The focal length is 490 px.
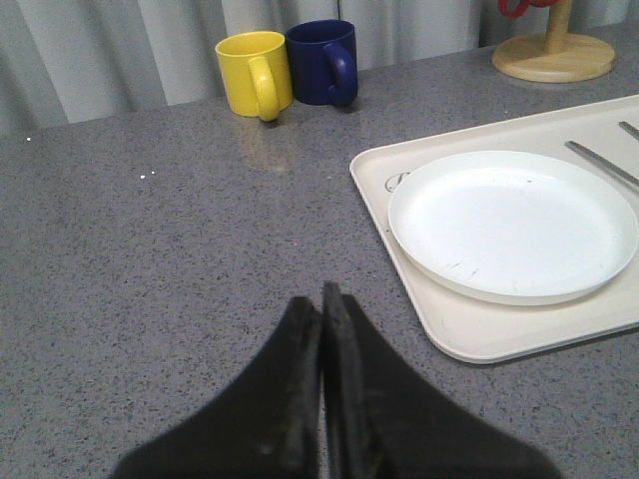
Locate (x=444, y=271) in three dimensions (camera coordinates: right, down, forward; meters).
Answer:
(0.095, 0.042, 0.374)

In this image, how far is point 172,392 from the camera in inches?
12.65

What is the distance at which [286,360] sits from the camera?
8.8cm

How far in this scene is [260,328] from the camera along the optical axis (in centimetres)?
35.5

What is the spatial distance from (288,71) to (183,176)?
199mm

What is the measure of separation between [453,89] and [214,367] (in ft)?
1.54

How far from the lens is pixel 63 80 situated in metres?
0.65

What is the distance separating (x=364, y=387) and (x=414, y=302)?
0.27 meters

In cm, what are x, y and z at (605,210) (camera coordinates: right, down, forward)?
(23.3, -0.6, 40.3)

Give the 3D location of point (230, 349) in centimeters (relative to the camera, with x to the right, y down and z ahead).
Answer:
(-6.3, 9.3, 34.3)

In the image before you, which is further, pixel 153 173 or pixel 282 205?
pixel 153 173

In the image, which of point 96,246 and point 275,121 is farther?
point 275,121

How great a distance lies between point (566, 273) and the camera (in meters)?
0.36

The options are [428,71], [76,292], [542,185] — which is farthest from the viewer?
[428,71]

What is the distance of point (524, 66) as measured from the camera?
0.63 m

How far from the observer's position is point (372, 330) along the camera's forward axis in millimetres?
99

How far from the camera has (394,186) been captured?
47.4 centimetres

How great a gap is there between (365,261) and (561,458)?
187 mm

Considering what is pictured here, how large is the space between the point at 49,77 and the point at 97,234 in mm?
308

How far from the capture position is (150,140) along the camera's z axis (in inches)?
24.04

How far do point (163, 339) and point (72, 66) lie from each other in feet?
1.48

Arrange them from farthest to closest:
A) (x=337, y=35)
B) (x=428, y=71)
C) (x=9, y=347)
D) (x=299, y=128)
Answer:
(x=428, y=71) → (x=337, y=35) → (x=299, y=128) → (x=9, y=347)

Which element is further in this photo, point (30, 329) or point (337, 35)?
point (337, 35)
